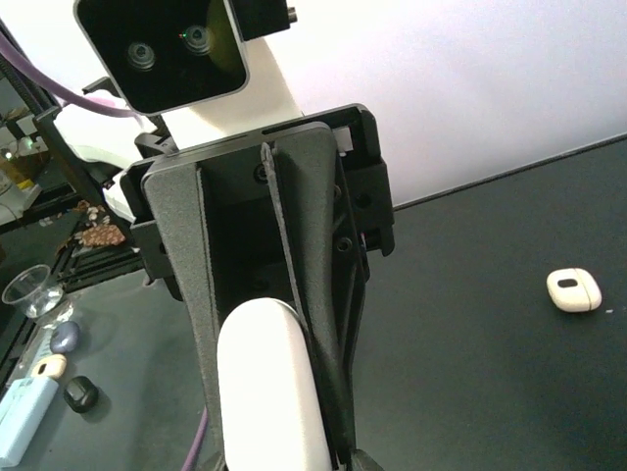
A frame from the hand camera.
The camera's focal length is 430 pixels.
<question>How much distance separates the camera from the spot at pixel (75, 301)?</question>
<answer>30 inches.</answer>
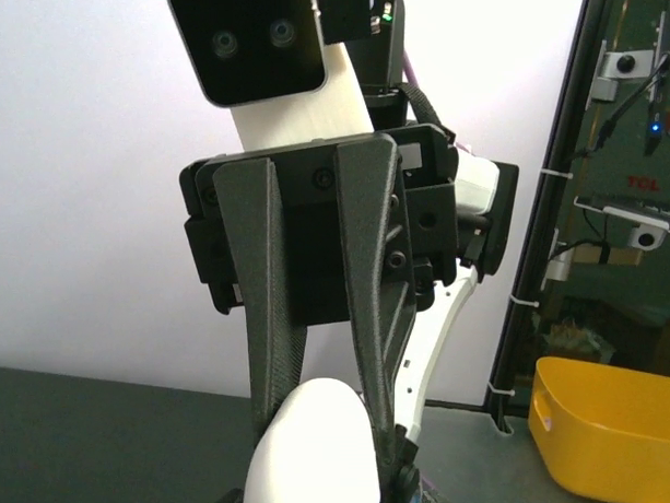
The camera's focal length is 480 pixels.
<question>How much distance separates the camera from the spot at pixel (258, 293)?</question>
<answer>5 inches.</answer>
